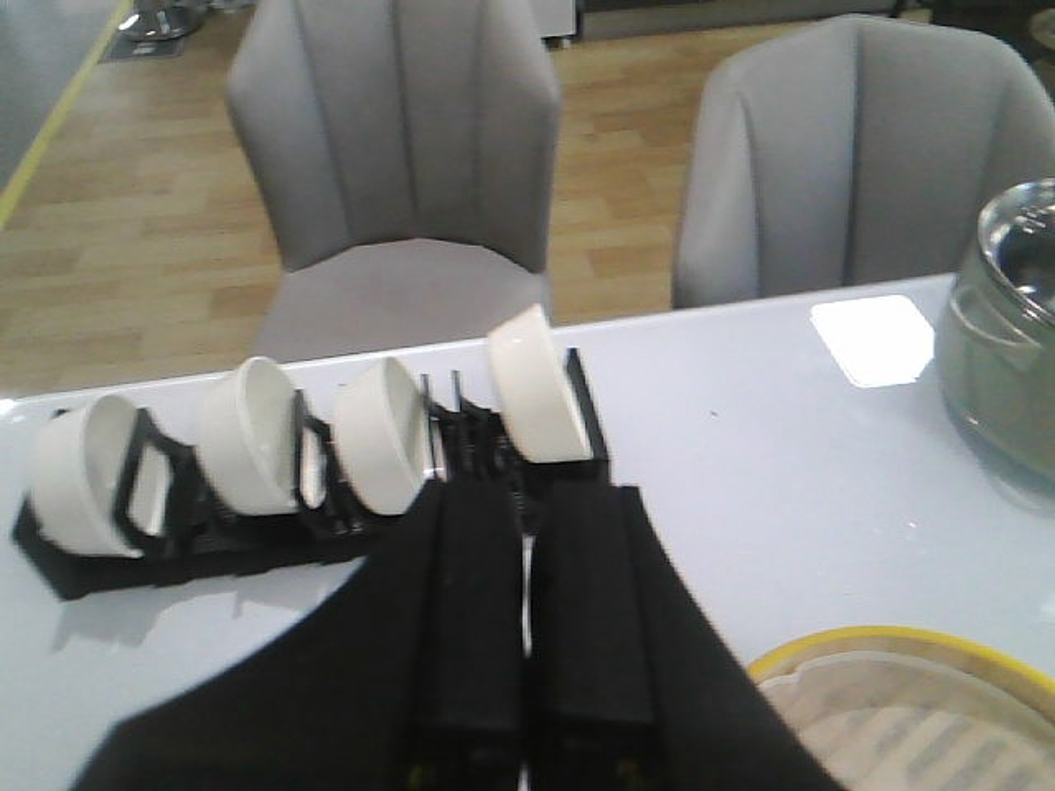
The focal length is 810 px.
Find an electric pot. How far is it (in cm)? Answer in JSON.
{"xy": [994, 336], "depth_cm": 57.4}
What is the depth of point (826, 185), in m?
0.935
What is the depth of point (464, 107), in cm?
127.3
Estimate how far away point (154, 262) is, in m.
2.310
